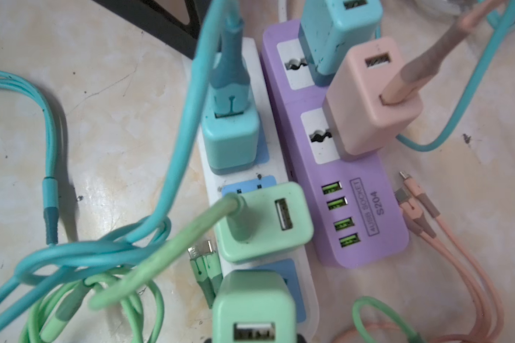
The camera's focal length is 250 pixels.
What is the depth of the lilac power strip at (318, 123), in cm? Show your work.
True span: about 15.7 cm
Edges: (281, 23), (370, 262)
Apparent span = sqrt((370 - 281)^2 + (262 - 23)^2) = 255 px
Distance from the camera = focal length * true span / apparent span = 250 * 15.7 / 255 = 15.4 cm
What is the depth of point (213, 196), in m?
0.149
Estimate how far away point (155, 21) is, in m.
0.127
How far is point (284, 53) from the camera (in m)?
0.165
